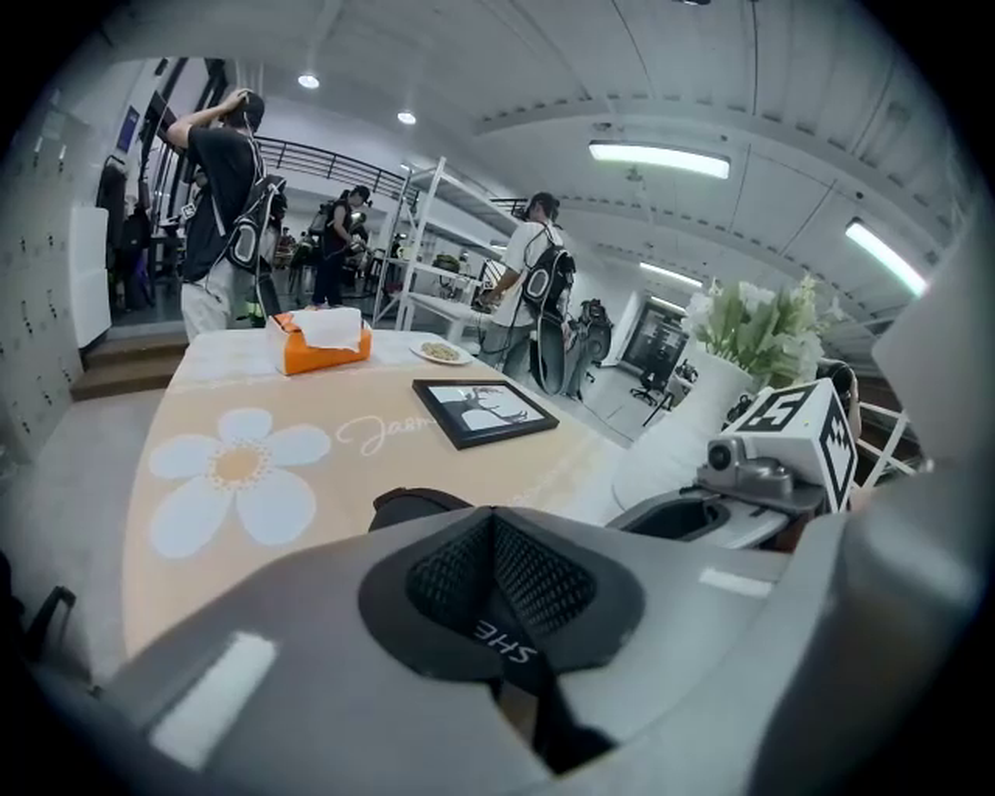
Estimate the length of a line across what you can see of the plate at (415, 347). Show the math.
Actual size ≈ 14.5 cm
Edges: (411, 344), (470, 359)
Size in pixels = √((470 − 411)² + (359 − 344)²) = 61 px
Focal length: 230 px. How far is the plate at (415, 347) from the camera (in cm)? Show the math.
Distance from the camera = focal length × actual size ÷ size in pixels = 230 × 14.5 ÷ 61 = 54.7 cm
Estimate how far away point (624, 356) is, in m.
4.927
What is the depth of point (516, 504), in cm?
21.9
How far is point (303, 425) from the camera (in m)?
0.214
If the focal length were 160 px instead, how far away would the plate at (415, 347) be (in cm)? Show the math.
Distance from the camera = focal length × actual size ÷ size in pixels = 160 × 14.5 ÷ 61 = 38.0 cm
